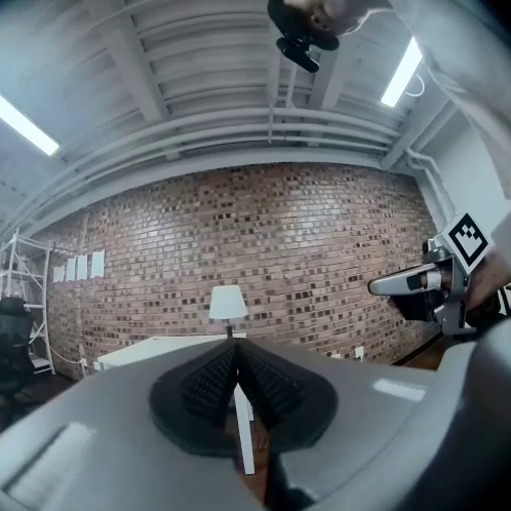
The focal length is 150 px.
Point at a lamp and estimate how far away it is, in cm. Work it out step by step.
Position in the image: (228, 305)
Edges: (209, 311), (246, 311)
Size in the image = 246 − 209 = 37 px
Actual size ≈ 19.5 cm
Depth = focal length × actual size / size in the image = 150 × 19.5 / 37 = 79.1 cm
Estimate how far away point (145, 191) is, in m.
1.53
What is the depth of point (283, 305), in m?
1.20
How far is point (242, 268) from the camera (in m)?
1.28
